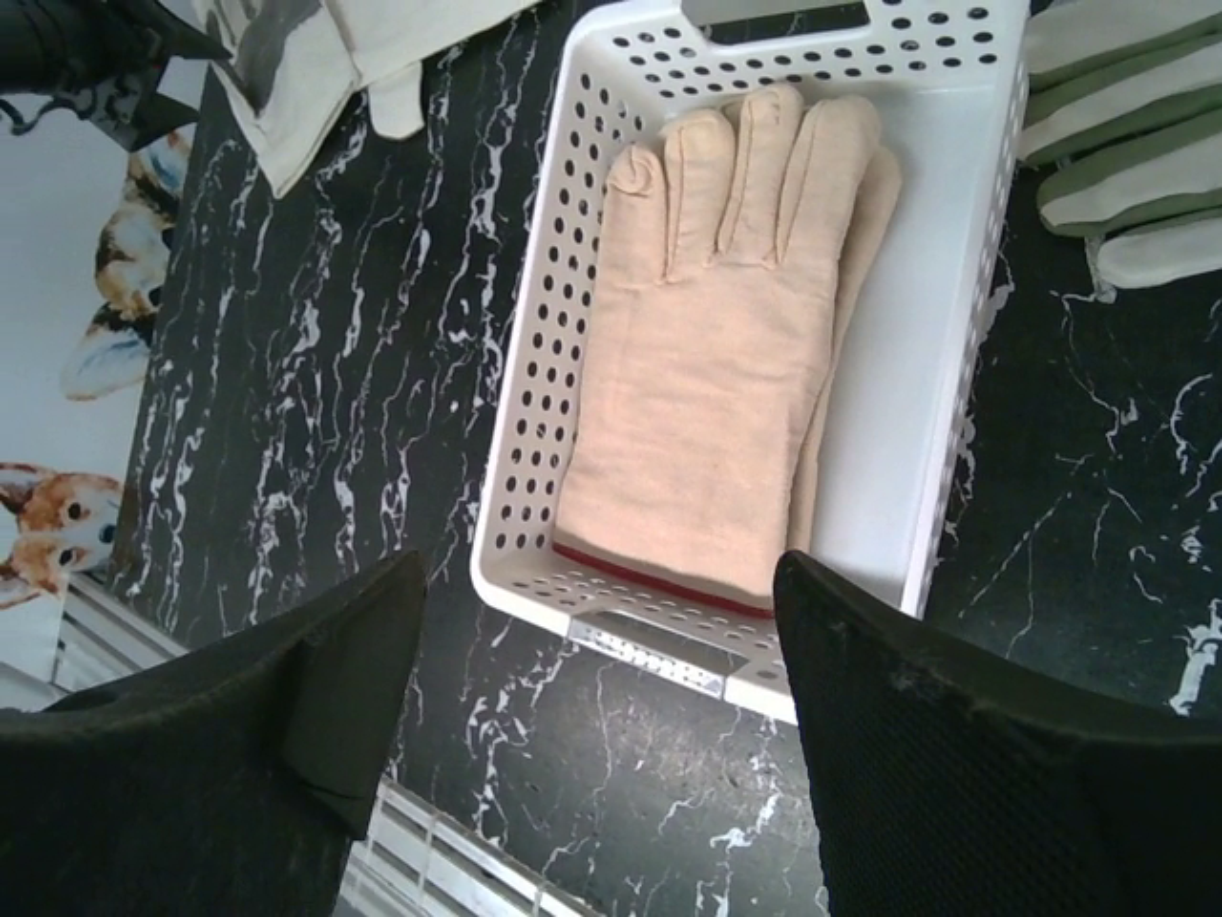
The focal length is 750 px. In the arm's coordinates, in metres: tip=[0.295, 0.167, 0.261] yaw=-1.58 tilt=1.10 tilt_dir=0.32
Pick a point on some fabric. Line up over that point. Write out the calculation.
Fabric: pixel (715, 287)
Where the gripper would land: (881, 572)
Gap right in the picture ≈ -0.060 m
Gap up in the picture ≈ 0.134 m
Picture right, in the arm's axes = (cos(yaw), sin(yaw)) = (cos(-1.58), sin(-1.58)) = (-0.009, -1.000)
Picture up, in the arm's axes = (-sin(yaw), cos(yaw)) = (1.000, -0.009)
Move = gap right × picture right + gap up × picture up = -0.060 × (-0.009, -1.000) + 0.134 × (1.000, -0.009) = (0.135, 0.059) m
New position = tip + move = (0.295, 0.167) + (0.135, 0.059) = (0.430, 0.226) m
Length of the move = √(0.135² + 0.059²) = 0.147 m
Lined up to begin with (within 0.02 m)? 0.147 ≥ 0.02, so no
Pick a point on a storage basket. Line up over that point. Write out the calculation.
Storage basket: pixel (936, 62)
Where the gripper would land: (881, 572)
Gap right in the picture ≈ 0.043 m
Gap up in the picture ≈ 0.220 m
Picture right, in the arm's axes = (cos(yaw), sin(yaw)) = (cos(-1.58), sin(-1.58)) = (-0.009, -1.000)
Picture up, in the arm's axes = (-sin(yaw), cos(yaw)) = (1.000, -0.009)
Move = gap right × picture right + gap up × picture up = 0.043 × (-0.009, -1.000) + 0.220 × (1.000, -0.009) = (0.220, -0.045) m
New position = tip + move = (0.295, 0.167) + (0.220, -0.045) = (0.515, 0.122) m
Length of the move = √(0.220² + (-0.045)²) = 0.225 m
Lined up to begin with (within 0.02 m)? 0.225 ≥ 0.02, so no
